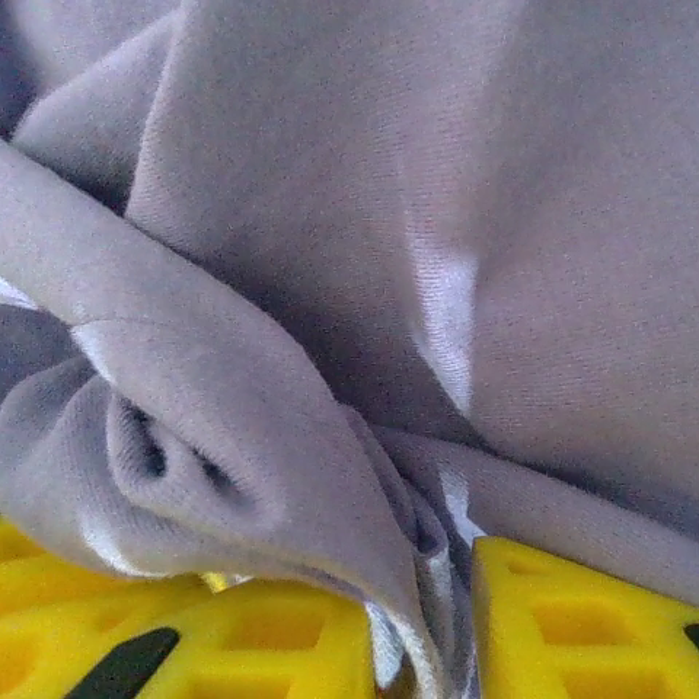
fingertip distance (the fabric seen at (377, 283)): 0.05 meters
